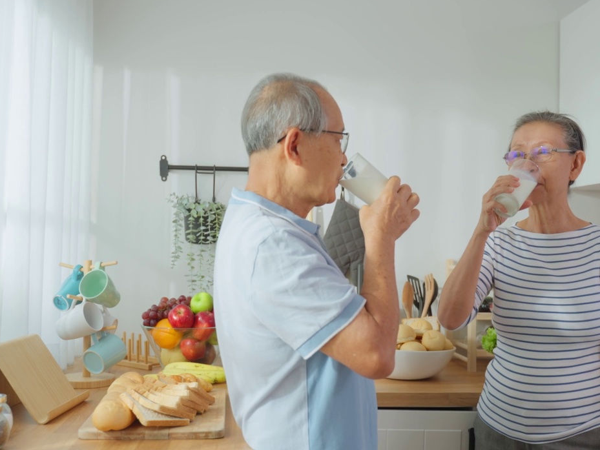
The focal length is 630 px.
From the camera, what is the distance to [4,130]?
161cm

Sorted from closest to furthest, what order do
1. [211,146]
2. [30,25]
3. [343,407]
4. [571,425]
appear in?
[343,407] → [571,425] → [30,25] → [211,146]

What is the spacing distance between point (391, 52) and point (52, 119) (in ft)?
4.49

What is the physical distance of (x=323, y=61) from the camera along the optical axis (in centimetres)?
260

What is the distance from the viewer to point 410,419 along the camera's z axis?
6.41 ft

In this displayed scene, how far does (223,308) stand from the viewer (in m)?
1.05

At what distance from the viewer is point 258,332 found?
0.97 meters

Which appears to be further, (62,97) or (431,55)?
(431,55)

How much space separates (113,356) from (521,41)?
2.07 metres

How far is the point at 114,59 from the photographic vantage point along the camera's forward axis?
8.27 feet

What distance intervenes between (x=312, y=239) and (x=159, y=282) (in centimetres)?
162

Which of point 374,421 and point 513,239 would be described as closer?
point 374,421

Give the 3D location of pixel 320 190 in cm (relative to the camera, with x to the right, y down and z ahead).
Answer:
(3, -6, 105)

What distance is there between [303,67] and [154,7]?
25.0 inches

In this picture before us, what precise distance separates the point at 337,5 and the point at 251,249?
1.93m

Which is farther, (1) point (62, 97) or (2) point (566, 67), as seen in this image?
(2) point (566, 67)

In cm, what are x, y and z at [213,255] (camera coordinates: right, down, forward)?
(-34, 12, 251)

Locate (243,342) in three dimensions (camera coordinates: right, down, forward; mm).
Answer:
(-88, 185, 992)

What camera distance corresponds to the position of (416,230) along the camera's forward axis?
8.58ft

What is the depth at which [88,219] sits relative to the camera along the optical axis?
2.48m

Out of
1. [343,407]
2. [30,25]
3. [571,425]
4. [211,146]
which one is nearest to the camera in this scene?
[343,407]

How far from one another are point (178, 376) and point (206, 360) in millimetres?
430

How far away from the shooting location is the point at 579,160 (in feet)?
5.12
